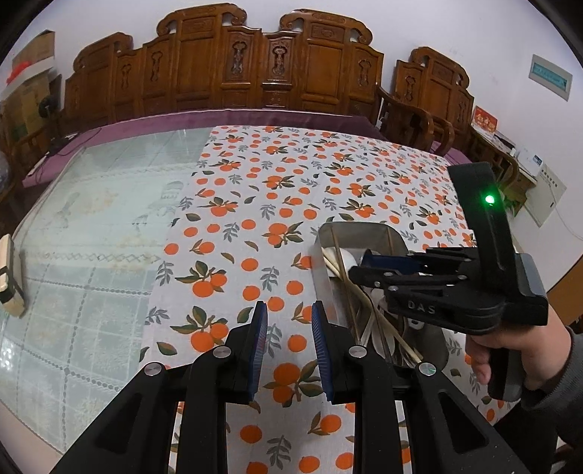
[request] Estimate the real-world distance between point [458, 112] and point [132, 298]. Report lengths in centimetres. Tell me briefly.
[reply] ~193.5 cm
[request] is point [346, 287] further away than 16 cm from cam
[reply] yes
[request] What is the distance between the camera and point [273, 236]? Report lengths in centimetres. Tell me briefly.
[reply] It's 33.5 cm away.
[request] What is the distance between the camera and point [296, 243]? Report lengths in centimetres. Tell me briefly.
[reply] Around 33.1 cm.
